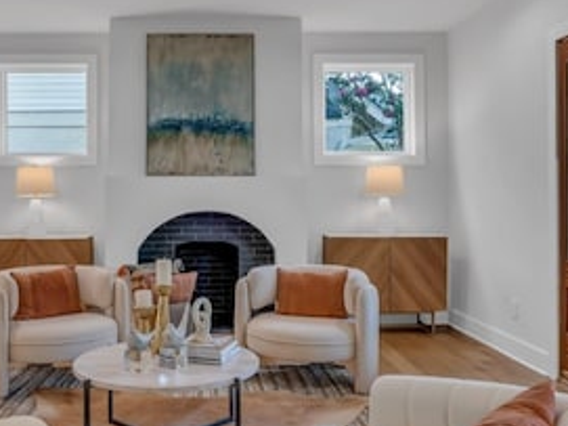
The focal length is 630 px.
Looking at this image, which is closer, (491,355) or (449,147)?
(491,355)

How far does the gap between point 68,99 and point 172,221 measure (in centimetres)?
152

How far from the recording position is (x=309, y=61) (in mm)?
5831

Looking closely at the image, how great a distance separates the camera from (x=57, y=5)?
470cm

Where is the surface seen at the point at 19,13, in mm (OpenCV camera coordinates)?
(-2137, -1607, 4865)

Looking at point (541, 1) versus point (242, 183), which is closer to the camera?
point (541, 1)

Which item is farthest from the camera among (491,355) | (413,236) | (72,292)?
(413,236)

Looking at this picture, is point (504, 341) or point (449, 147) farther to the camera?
point (449, 147)

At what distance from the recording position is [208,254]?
5498 mm

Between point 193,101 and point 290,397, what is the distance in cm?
264

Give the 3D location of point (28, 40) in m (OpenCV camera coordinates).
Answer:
(-2.33, -1.56, 5.49)

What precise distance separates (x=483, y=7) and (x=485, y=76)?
55 centimetres

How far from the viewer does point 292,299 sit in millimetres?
4157

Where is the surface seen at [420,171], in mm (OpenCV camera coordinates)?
(1206, -387, 5936)

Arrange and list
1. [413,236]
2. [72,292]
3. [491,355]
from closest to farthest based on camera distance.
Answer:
[72,292] → [491,355] → [413,236]

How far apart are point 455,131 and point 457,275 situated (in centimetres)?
127

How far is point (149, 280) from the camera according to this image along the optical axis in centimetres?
311

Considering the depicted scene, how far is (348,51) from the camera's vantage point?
5863 mm

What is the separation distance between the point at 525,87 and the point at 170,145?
2718mm

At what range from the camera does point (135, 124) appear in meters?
5.25

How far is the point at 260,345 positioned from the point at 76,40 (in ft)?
11.1

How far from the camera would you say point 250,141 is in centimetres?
537

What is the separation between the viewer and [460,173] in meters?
5.69
